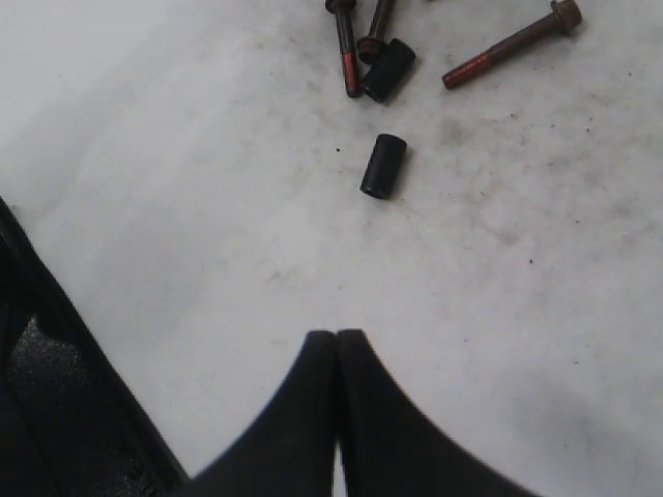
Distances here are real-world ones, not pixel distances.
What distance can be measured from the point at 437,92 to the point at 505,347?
14.4 centimetres

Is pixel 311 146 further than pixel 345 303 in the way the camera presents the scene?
Yes

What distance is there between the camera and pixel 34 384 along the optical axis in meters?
0.36

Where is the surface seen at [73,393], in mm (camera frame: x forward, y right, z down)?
(344, -174, 112)

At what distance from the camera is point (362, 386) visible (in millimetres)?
89

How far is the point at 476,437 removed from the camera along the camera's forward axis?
239 millimetres

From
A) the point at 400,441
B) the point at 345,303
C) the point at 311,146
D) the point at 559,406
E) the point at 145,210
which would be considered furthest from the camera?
the point at 145,210

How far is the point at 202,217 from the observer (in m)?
0.34

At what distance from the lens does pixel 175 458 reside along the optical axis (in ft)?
1.00

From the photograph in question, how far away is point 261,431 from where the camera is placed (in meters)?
0.08

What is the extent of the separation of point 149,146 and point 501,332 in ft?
0.92

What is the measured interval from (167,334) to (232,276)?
60 millimetres

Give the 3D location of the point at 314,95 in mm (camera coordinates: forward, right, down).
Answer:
(329, -12, -85)

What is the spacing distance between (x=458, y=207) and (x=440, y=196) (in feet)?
0.04

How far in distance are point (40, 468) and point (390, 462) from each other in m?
0.36

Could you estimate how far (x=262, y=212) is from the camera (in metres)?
0.32

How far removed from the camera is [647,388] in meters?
0.21

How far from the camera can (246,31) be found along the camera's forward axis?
370 millimetres

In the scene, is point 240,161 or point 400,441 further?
point 240,161

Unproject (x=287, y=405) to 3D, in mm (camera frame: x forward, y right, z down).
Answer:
(84, -7, 29)

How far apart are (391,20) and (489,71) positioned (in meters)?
0.07

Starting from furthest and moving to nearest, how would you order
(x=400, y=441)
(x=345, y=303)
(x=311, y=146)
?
(x=311, y=146)
(x=345, y=303)
(x=400, y=441)

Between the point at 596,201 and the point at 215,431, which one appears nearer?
the point at 596,201
